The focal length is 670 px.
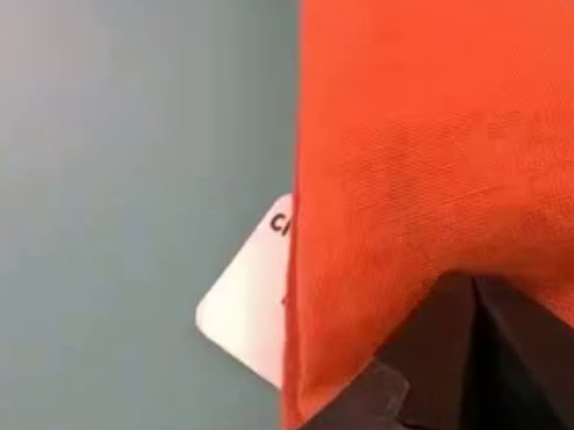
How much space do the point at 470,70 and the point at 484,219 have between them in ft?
0.10

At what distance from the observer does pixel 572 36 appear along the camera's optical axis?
122 millimetres

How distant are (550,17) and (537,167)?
0.04 metres

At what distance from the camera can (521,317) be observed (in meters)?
0.08

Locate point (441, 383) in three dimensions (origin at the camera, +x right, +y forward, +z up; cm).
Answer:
(1.6, 6.8, -1.8)

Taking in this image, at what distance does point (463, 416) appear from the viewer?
0.07m

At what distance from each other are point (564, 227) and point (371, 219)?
0.03 meters

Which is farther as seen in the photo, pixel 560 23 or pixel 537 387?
pixel 560 23

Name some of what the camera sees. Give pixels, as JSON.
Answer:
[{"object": "white tag", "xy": [245, 303]}]

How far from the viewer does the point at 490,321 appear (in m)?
0.09

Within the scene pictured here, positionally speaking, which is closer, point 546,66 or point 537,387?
point 537,387

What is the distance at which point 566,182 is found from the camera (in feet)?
0.35

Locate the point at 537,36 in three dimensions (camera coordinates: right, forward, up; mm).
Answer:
(49, 123, 35)

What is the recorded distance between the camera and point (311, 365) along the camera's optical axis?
114mm

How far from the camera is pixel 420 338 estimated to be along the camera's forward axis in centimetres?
8.0

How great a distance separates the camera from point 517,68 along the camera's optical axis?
120 millimetres
